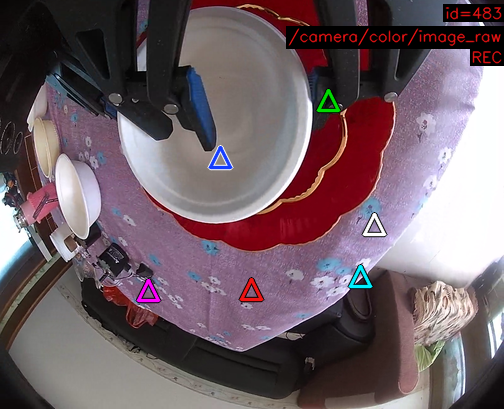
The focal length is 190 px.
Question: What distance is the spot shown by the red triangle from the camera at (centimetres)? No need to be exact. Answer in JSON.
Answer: {"result_cm": 25}

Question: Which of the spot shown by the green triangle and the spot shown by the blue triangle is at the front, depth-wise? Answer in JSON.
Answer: {"result": "spot shown by the green triangle"}

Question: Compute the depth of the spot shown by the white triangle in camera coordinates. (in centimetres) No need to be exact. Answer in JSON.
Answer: {"result_cm": 15}

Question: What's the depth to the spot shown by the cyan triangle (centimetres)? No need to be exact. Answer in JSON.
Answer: {"result_cm": 19}

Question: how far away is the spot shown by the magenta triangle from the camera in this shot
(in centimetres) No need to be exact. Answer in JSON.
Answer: {"result_cm": 39}

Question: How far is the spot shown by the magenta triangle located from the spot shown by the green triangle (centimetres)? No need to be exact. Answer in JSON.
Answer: {"result_cm": 50}

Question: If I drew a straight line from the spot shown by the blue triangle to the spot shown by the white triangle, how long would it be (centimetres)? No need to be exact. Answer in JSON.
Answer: {"result_cm": 15}

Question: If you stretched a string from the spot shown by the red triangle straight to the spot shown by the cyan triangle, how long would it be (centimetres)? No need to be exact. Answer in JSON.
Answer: {"result_cm": 15}

